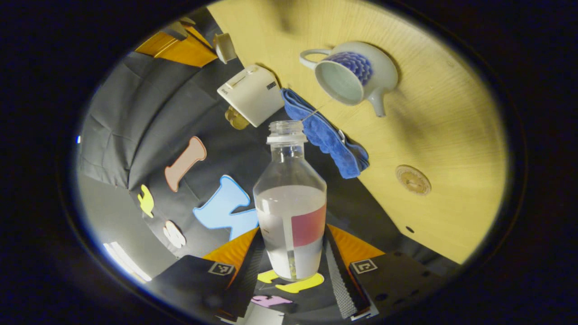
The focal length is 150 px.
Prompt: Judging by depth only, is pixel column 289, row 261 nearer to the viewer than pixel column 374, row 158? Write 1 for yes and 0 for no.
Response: 1

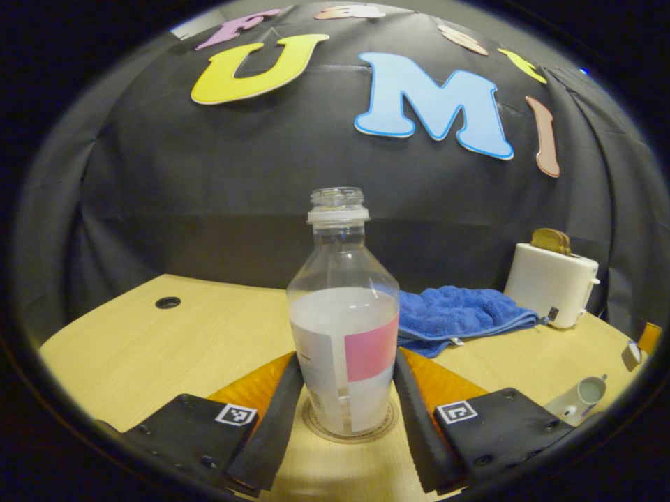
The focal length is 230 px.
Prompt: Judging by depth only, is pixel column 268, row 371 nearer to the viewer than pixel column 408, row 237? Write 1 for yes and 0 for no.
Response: 1

